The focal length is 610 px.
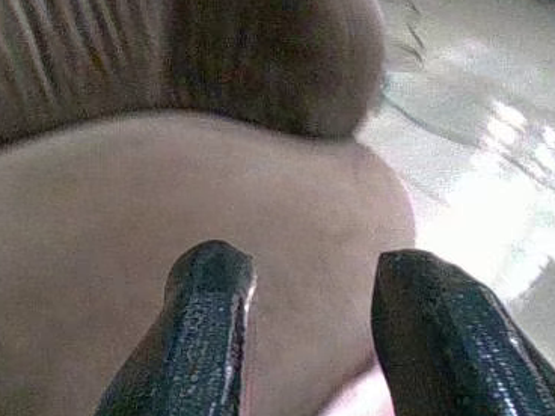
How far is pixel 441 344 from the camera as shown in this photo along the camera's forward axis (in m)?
0.07

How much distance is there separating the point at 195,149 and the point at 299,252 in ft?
0.73

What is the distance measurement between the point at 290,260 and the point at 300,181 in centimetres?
15.1

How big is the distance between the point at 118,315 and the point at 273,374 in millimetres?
149

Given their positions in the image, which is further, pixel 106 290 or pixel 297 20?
pixel 297 20

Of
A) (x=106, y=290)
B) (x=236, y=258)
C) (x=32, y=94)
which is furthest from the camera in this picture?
(x=32, y=94)

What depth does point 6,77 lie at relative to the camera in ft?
2.38

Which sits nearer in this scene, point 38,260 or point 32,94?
point 38,260

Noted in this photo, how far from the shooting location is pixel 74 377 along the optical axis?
49.6 centimetres

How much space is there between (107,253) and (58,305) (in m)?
0.07

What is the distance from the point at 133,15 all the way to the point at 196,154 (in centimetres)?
20.6

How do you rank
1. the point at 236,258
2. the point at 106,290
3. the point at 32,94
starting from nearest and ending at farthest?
the point at 236,258
the point at 106,290
the point at 32,94

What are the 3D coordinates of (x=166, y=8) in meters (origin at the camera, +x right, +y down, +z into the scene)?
(-0.148, -0.267, 0.820)

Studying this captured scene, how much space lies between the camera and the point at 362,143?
0.89 meters

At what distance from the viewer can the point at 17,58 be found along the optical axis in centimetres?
72.9

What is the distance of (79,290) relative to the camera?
555 millimetres

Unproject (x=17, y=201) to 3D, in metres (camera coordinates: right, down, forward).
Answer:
(-0.280, -0.007, 0.654)

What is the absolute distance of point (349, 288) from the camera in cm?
62.9

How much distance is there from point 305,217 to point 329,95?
0.739 ft

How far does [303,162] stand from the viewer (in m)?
0.80

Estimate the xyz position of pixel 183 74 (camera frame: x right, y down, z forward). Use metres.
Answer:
(-0.133, -0.187, 0.860)

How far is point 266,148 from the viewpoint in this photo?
0.82 metres

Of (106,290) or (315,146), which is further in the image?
(315,146)
